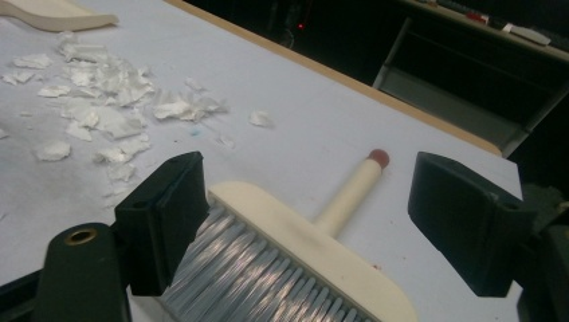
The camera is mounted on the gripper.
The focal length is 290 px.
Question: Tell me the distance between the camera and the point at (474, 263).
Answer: 7.3 cm

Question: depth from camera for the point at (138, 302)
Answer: 16.1 cm

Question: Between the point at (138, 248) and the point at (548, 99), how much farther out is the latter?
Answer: 134.6 cm

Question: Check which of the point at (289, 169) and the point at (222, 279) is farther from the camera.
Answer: the point at (289, 169)

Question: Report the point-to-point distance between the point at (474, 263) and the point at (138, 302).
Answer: 16.5 cm

